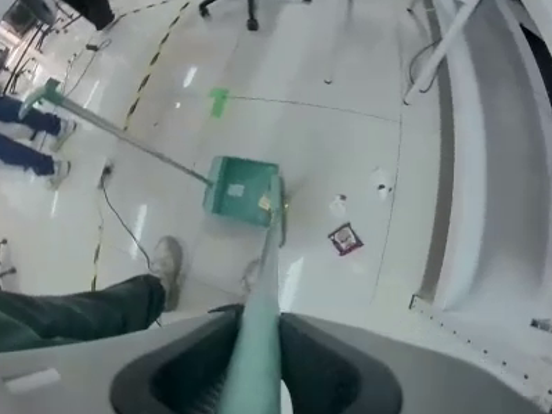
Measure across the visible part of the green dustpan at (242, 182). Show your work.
Physical size ≈ 23.6 cm
Edge pixels: (236, 219), (246, 158)
Size in pixels = √((246 − 236)² + (219 − 158)²) = 62 px
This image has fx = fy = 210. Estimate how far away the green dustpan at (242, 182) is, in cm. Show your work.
Distance from the camera = focal length × physical size / size in pixels = 210 × 23.6 / 62 = 79.9 cm
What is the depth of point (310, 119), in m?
0.794
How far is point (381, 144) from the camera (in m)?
0.725
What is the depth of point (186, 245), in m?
0.843
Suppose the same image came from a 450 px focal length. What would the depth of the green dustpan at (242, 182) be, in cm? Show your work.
Distance from the camera = focal length × physical size / size in pixels = 450 × 23.6 / 62 = 171.3 cm
